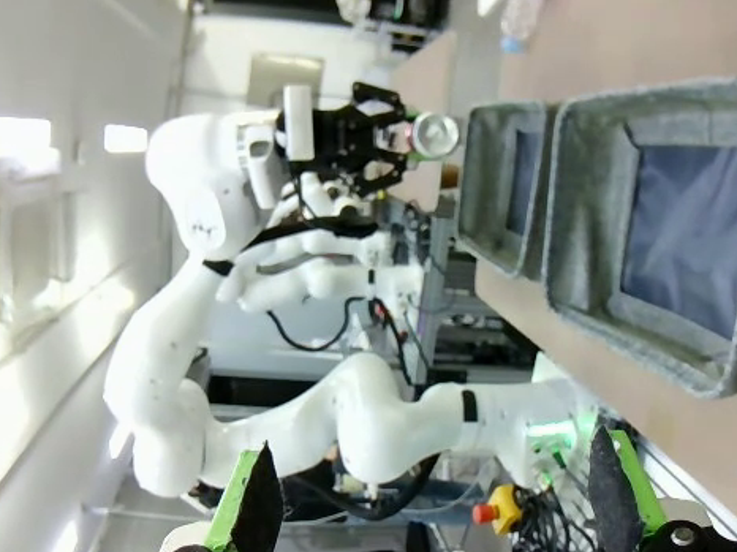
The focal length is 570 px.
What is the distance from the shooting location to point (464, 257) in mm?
2064

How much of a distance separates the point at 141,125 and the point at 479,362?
376.1cm

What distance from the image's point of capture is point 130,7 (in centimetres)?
394.3

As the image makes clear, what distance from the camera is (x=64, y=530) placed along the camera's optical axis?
9.534ft

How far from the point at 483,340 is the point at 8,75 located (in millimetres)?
2586

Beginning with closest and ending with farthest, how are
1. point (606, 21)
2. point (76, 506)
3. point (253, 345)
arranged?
1. point (606, 21)
2. point (76, 506)
3. point (253, 345)

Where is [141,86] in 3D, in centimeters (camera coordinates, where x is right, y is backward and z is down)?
(-194.6, -452.4, -162.6)

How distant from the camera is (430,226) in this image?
1.898 m

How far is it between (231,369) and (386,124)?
5111 mm

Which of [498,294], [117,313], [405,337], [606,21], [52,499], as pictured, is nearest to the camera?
[606,21]

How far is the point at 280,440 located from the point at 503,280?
429 millimetres

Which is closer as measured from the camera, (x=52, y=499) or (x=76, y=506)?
(x=52, y=499)

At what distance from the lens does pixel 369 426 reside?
32.60 inches

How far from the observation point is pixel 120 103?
4.070 m

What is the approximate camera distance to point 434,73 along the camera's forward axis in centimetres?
194.9

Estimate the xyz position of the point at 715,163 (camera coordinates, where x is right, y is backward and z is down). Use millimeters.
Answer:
(295, -428, -100)

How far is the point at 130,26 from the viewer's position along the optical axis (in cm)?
403.2

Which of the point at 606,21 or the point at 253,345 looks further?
the point at 253,345

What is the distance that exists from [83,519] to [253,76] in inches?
182.50

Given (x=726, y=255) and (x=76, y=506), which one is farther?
(x=76, y=506)

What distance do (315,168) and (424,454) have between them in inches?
19.16

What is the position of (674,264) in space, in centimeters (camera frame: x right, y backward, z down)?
(28.3, -48.5, -1.3)

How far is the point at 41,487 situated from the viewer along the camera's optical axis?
271.8 centimetres
